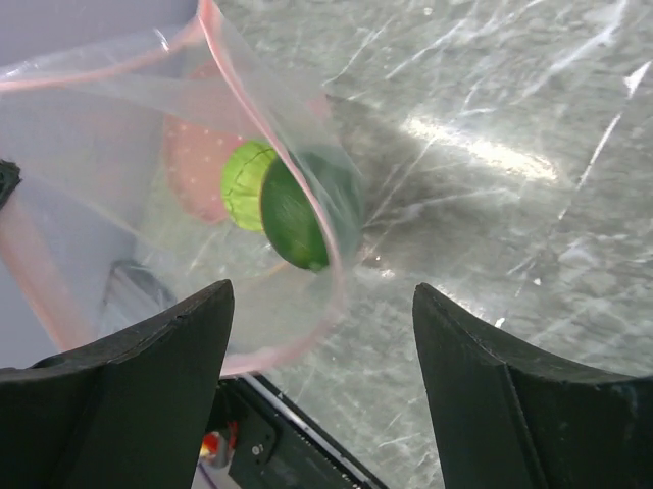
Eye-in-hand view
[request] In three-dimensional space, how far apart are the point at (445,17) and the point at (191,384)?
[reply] The distance of the point at (445,17) from the point at (191,384) is about 0.367 metres.
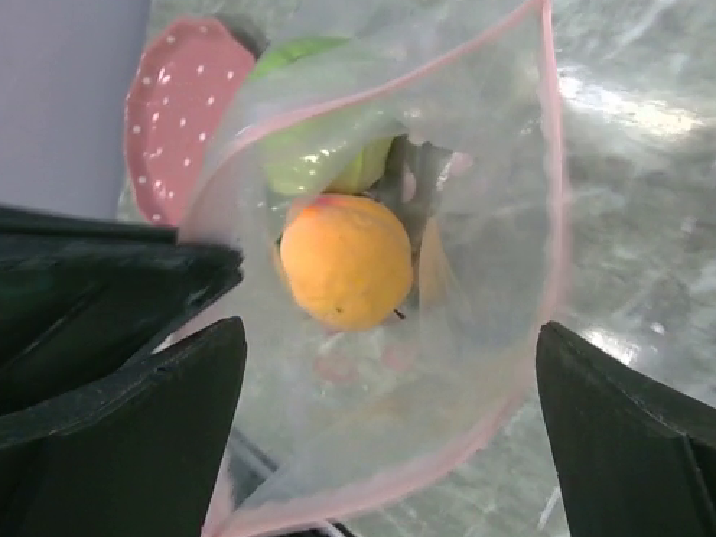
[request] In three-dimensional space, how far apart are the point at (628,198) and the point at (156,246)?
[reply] The distance of the point at (628,198) from the point at (156,246) is about 0.238 metres.
